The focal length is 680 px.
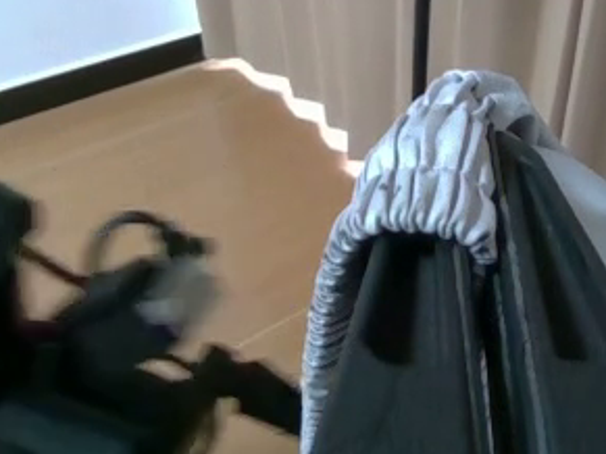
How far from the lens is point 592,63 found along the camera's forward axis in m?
0.880

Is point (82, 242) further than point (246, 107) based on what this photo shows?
No

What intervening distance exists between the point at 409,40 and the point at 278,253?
0.542 m

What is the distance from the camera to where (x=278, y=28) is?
1.808 meters

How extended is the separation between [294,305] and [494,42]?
2.133 feet

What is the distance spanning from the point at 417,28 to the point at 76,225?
3.341 feet

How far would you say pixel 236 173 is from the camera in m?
1.759

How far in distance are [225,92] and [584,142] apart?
1.319m

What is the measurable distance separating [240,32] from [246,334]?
1092 millimetres

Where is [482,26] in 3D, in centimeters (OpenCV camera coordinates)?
(29.5, -33.2, 106.4)

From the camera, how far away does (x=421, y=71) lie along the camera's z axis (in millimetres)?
1025

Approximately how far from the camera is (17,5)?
1.946m

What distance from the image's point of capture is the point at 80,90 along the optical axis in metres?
2.145

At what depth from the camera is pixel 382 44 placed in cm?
138.8

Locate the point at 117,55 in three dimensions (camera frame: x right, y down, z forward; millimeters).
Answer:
(-559, -532, 2160)

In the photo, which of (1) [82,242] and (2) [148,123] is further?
(2) [148,123]

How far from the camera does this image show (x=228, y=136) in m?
1.893

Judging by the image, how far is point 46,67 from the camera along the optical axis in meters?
2.081

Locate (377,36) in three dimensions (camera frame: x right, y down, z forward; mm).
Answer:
(157, -399, 1385)

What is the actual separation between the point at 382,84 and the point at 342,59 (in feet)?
0.408
